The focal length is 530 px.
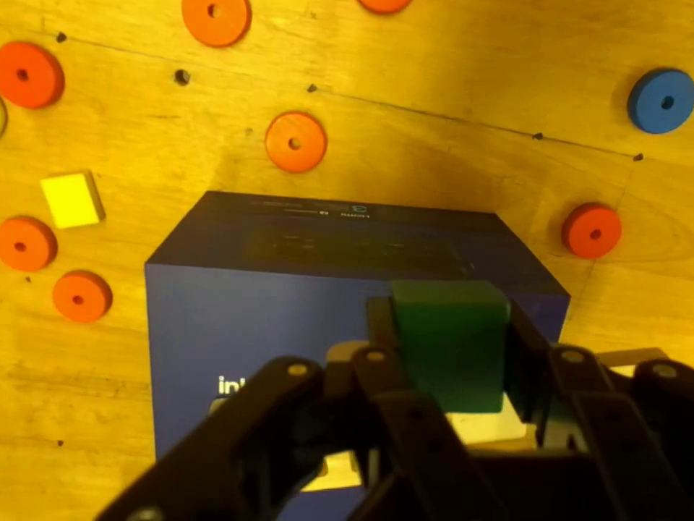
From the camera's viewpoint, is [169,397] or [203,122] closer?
[169,397]

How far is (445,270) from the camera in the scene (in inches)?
9.99

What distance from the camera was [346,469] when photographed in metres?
0.263

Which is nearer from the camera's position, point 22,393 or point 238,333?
point 238,333

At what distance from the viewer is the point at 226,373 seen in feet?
0.833

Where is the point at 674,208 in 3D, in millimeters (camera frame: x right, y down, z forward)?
(218, -35, 353)

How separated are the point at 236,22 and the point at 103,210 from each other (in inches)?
5.85

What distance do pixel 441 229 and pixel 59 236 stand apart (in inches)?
9.86

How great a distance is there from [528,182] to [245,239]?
7.48 inches

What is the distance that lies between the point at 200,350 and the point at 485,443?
150 mm

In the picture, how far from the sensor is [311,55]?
313 mm

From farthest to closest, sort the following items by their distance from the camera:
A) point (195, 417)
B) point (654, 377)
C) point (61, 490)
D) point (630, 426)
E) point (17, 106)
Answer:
point (61, 490), point (17, 106), point (195, 417), point (654, 377), point (630, 426)

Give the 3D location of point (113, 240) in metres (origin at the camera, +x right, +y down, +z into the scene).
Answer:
(-0.156, -0.013, 0.356)

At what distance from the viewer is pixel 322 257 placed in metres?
0.256

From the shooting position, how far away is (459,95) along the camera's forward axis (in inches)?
12.71

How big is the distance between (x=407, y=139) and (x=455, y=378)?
0.212 m

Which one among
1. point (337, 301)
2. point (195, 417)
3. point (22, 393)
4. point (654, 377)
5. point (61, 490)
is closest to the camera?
point (654, 377)

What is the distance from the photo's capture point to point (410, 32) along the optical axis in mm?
309

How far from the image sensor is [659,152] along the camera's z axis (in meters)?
0.338

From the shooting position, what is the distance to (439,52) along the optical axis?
12.33 inches

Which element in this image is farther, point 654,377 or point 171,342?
point 171,342

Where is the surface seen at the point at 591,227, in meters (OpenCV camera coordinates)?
(0.160, -0.022, 0.347)

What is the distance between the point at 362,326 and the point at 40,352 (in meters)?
0.275
